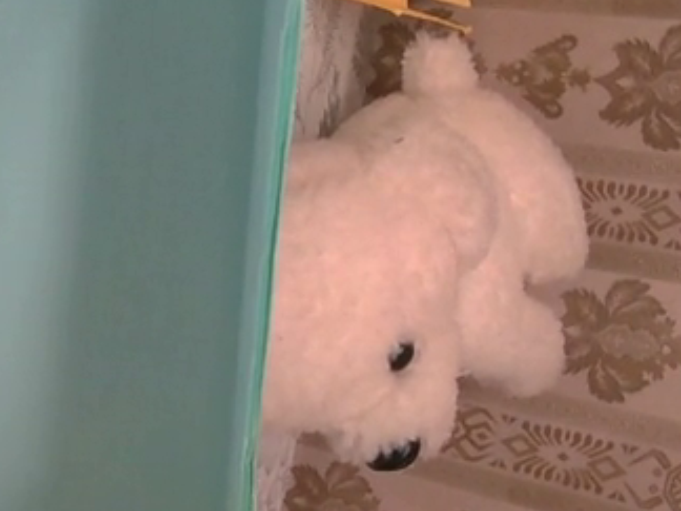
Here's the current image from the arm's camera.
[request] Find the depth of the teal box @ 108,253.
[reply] It's 13.4 centimeters away.
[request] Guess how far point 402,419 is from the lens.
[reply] Somewhere near 28.4 centimeters.
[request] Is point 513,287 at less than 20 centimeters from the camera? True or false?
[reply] False.
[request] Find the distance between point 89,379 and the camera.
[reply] Maybe 13.8 centimeters.
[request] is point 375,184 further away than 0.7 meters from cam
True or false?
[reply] False.
